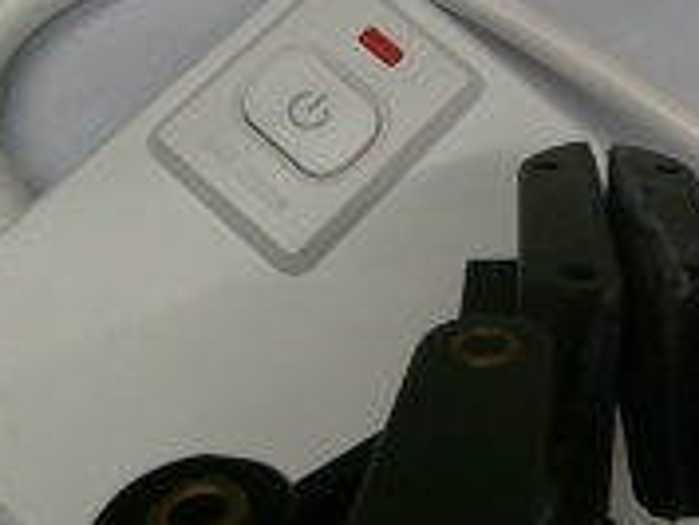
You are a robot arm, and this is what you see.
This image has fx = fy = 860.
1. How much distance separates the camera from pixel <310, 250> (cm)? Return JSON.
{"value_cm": 11.5}
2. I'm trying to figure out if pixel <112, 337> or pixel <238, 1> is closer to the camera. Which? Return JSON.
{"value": "pixel <112, 337>"}
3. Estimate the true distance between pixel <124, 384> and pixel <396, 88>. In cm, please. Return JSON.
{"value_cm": 5.2}
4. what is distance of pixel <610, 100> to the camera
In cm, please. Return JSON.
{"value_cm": 13.1}
